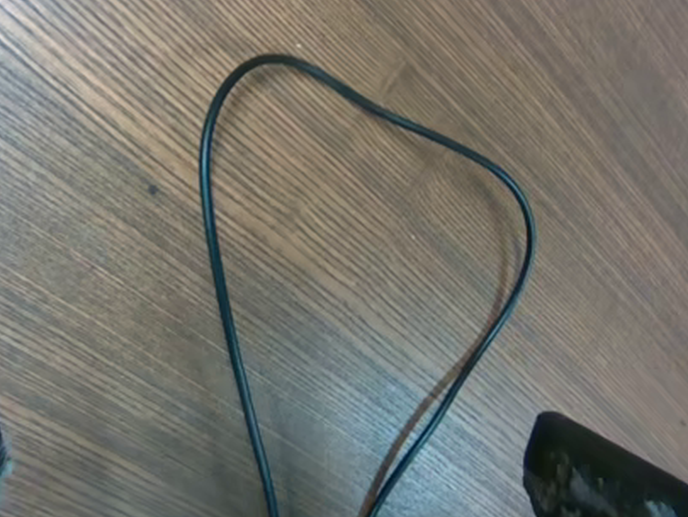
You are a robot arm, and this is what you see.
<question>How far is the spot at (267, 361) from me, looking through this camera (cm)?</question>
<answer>The estimated depth of the spot at (267, 361) from the camera is 20.4 cm.</answer>
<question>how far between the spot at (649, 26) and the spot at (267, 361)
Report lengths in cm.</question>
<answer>The spot at (267, 361) lies at a distance from the spot at (649, 26) of about 25.3 cm.</answer>
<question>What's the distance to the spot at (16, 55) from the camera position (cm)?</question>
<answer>From where the picture was taken, the spot at (16, 55) is about 15.3 cm away.</answer>
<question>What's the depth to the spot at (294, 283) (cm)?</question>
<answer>The camera's distance to the spot at (294, 283) comes out to 20.7 cm.</answer>
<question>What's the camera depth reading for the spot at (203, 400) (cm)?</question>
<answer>Looking through the camera, the spot at (203, 400) is about 19.3 cm away.</answer>
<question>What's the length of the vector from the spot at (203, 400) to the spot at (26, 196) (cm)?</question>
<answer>Between the spot at (203, 400) and the spot at (26, 196), the distance is 9.1 cm.</answer>
